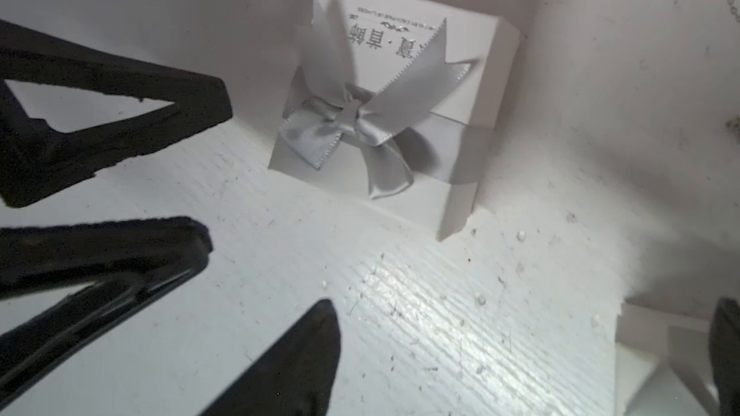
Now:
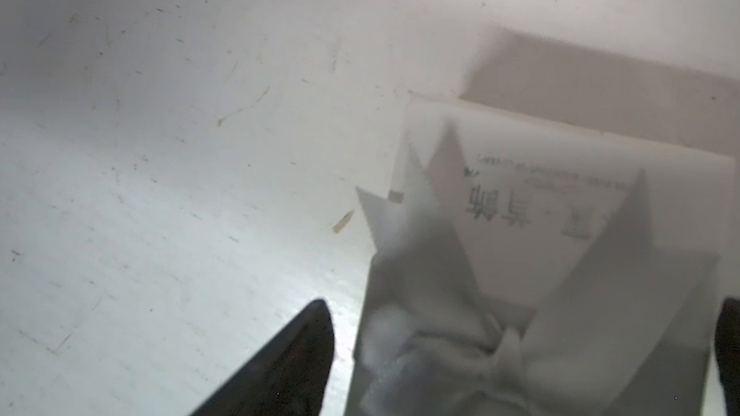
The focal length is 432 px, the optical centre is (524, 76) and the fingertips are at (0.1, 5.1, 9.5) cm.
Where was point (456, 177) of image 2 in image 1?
[344, 18]
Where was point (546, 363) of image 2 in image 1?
[370, 117]
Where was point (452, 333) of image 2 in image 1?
[325, 98]
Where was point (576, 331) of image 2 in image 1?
[391, 104]
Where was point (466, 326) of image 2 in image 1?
[333, 95]
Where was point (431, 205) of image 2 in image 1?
[327, 32]
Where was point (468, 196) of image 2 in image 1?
[350, 30]
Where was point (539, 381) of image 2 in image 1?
[364, 125]
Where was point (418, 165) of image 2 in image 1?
[321, 9]
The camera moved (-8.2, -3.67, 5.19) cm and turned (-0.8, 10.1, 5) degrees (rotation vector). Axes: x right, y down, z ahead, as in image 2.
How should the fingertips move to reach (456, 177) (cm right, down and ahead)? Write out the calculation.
In image 1: (344, 18)
Lens distortion: small
Corrected for the turn = (344, 18) rotated by (0.8, -10.1, -5) degrees = (241, 27)
Parallax in x = 241 - 456 = -215 px
Pixels from centre = 241 - 524 = -283 px
Depth = (focal length × move right - pixels from centre × move ahead) / parallax = (432 × (-8.2) - (-283) × 5.19) / (-215) = (-3542.4 - (-1468.77)) / (-215) = -2073.63 / (-215) = 9.6 cm
Right of the camera ≈ -1.5 cm
Down from the camera ≈ 2.1 cm
Offset = (right, down, depth) - fingertips = (-1.5, 2.1, 9.6) - (0.1, 5.1, 9.5) = (-1.6, -3.0, 0.1) cm
Between the fingers? no
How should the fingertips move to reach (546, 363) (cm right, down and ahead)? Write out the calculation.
In image 1: (370, 117)
Lens distortion: small
Corrected for the turn = (370, 117) rotated by (0.8, -10.1, -5) degrees = (282, 132)
Parallax in x = 282 - 546 = -264 px
Pixels from centre = 282 - 524 = -242 px
Depth = (focal length × move right - pixels from centre × move ahead) / parallax = (432 × (-8.2) - (-242) × 5.19) / (-264) = (-3542.4 - (-1255.98)) / (-264) = -2286.42 / (-264) = 8.7 cm
Right of the camera ≈ 0.4 cm
Down from the camera ≈ 5.4 cm
Offset = (right, down, depth) - fingertips = (0.4, 5.4, 8.7) - (0.1, 5.1, 9.5) = (0.3, 0.3, -0.8) cm
Between the fingers? yes
